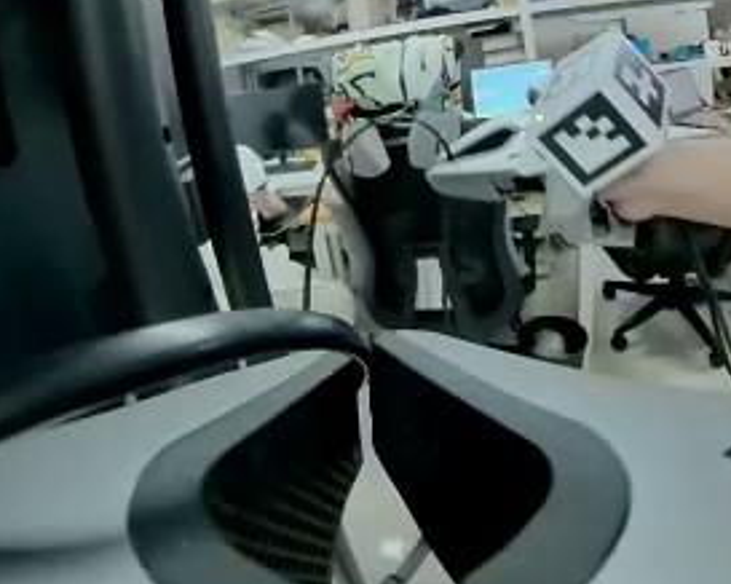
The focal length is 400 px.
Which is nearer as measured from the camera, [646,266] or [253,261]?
[253,261]

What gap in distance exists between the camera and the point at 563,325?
1.434m

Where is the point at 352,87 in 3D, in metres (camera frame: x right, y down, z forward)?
(-0.030, -0.440, 0.804)

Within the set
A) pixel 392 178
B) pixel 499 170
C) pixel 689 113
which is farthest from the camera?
pixel 689 113

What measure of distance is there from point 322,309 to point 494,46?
1715 mm

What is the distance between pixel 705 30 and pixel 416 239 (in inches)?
123.32

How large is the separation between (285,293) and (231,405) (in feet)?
4.482

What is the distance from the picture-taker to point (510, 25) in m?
1.864

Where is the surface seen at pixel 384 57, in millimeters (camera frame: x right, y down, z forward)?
(43, -512, 792)

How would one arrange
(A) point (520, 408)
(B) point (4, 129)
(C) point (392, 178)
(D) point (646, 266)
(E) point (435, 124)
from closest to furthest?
(A) point (520, 408), (B) point (4, 129), (E) point (435, 124), (C) point (392, 178), (D) point (646, 266)

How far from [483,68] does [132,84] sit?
1.743m

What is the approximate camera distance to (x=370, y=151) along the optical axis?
0.862m

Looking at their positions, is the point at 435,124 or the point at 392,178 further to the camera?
the point at 392,178

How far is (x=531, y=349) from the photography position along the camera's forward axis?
55.29 inches

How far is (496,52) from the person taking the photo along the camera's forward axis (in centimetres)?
192.1

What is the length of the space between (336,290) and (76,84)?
1.281 meters

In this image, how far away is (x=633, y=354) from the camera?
5.188 feet

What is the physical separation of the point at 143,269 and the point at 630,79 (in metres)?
0.300

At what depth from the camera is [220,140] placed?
1.219 ft

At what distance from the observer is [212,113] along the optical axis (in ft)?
1.167

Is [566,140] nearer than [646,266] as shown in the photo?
Yes

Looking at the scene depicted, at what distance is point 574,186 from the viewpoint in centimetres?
25.0

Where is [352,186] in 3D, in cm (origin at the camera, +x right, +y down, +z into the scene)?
(-3.9, -29.3, 112.3)
